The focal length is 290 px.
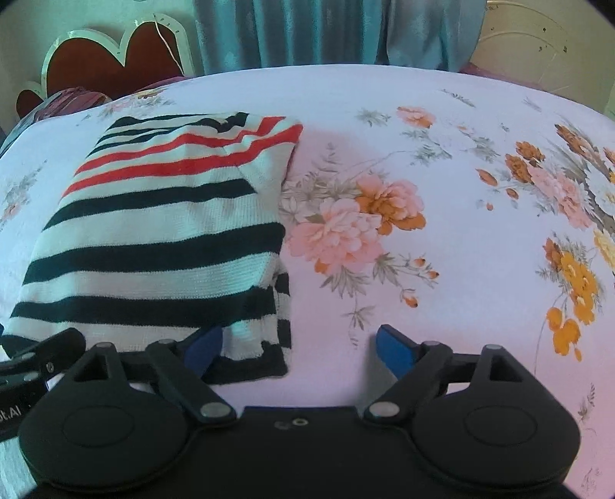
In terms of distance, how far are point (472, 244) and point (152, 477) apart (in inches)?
8.27

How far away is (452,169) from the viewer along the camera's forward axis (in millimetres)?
227

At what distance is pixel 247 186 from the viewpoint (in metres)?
0.204

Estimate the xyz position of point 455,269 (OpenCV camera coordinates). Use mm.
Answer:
(98, 5, 166)

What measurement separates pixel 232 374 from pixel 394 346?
82 millimetres

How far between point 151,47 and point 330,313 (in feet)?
5.548

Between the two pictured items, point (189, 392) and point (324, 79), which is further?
point (324, 79)

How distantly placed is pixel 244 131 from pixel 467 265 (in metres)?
0.236

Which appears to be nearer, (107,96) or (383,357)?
(383,357)

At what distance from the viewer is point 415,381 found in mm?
68

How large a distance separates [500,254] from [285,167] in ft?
0.584

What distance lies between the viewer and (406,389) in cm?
6.5

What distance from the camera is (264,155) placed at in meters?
0.228

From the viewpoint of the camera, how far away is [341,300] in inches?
6.34

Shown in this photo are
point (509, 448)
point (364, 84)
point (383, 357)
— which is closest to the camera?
point (509, 448)

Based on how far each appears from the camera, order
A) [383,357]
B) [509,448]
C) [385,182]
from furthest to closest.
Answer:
[385,182], [383,357], [509,448]

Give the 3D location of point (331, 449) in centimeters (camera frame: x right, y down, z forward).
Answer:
(0.6, 3.6, 4.6)

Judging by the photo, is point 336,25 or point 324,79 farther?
point 336,25

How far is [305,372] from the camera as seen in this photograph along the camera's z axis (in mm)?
138

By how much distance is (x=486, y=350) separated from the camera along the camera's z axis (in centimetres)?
8.0

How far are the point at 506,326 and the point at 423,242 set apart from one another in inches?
3.14

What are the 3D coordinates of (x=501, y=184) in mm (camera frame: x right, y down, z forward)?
(187, -72, 215)

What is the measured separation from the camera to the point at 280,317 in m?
0.157
